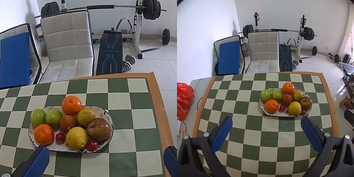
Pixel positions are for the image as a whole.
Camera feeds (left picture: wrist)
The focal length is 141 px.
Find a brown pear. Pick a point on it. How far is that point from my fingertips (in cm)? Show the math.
Where the fingertips would meet: at (106, 145), depth ≈ 12.9 cm
Brown pear: at (98, 129), depth ≈ 36.4 cm
Ahead = object depth − fingertip depth = 36.4 − 12.9 = 23.5 cm
Right of the fingertips ≈ -2.0 cm
Down from the fingertips ≈ 2.1 cm
Total distance = √(ahead² + right² + down²) = √(23.5² + (-2.0)² + 2.1²) = 23.7 cm
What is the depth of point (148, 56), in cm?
183.0
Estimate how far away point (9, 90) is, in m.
0.552
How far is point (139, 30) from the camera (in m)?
1.734
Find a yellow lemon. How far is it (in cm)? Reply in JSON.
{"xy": [77, 137], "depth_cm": 35.0}
